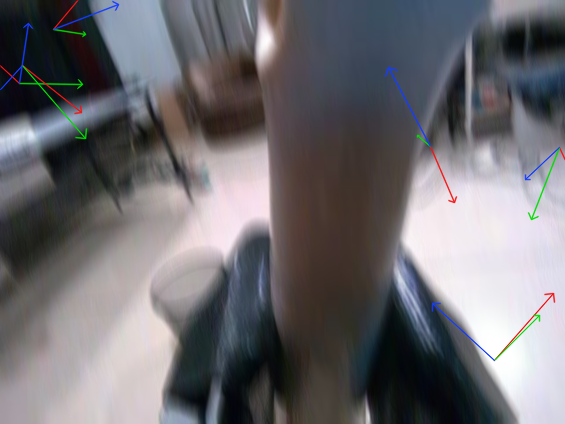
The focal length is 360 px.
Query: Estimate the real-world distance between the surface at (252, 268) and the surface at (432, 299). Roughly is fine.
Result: They're about 3 centimetres apart.
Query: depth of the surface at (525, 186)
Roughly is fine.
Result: About 132 centimetres.
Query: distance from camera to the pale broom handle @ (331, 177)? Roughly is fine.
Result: Roughly 5 centimetres from the viewpoint.
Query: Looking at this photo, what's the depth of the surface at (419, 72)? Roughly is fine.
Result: Maybe 5 centimetres.
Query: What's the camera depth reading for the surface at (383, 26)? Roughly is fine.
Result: 4 centimetres from the camera.
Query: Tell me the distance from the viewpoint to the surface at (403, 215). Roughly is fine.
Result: Its depth is about 6 centimetres.
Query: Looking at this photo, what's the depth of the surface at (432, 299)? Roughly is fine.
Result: I'd estimate 6 centimetres.
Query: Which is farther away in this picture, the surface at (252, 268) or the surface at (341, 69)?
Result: the surface at (252, 268)
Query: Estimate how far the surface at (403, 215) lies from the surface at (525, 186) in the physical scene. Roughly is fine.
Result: About 154 centimetres, straight-line.
